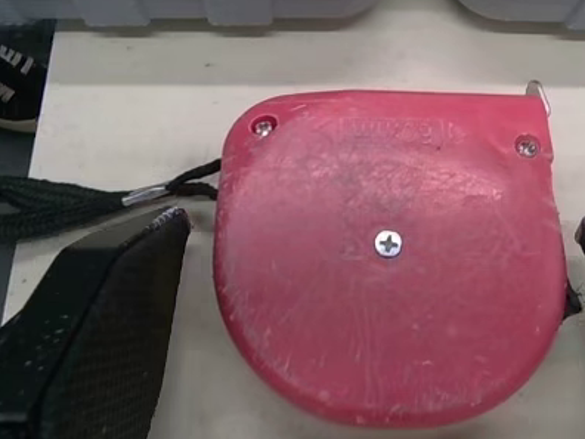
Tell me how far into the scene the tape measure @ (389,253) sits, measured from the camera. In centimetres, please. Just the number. 8.4
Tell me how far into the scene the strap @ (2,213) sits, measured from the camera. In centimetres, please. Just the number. 11.8
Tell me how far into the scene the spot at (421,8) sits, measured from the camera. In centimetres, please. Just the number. 12.1
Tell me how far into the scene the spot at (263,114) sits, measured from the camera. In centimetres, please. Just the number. 9.4
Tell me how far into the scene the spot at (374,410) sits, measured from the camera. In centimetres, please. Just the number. 7.8
